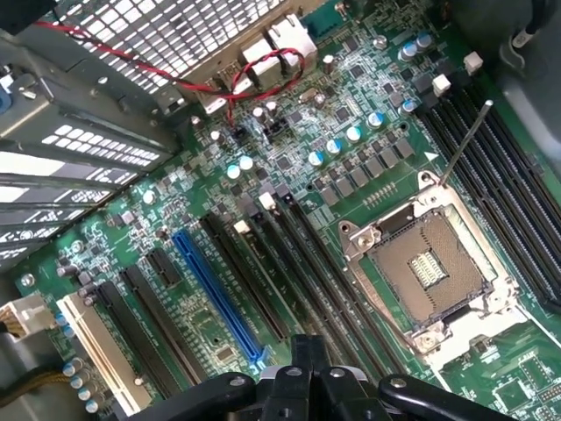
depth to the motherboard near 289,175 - 8.4 inches
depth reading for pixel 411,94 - 8.1 inches
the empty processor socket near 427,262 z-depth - 8.2 inches
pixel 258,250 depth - 8.0 inches
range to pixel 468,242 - 8.1 inches
